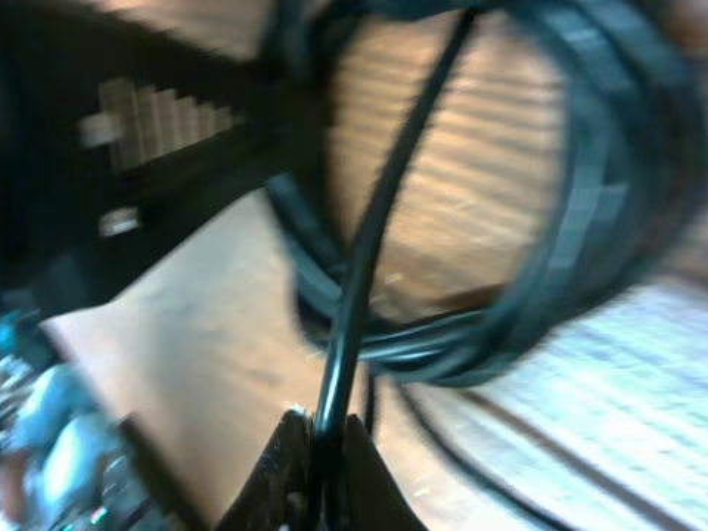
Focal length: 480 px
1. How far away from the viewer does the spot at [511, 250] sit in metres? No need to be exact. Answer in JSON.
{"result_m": 0.12}
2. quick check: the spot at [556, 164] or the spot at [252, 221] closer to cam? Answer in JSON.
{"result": "spot at [556, 164]"}
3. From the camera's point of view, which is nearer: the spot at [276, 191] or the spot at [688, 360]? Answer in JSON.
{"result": "spot at [688, 360]"}
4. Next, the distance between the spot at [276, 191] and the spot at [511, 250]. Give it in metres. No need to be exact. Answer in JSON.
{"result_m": 0.08}
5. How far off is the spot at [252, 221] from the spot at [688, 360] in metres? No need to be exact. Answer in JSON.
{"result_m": 0.15}
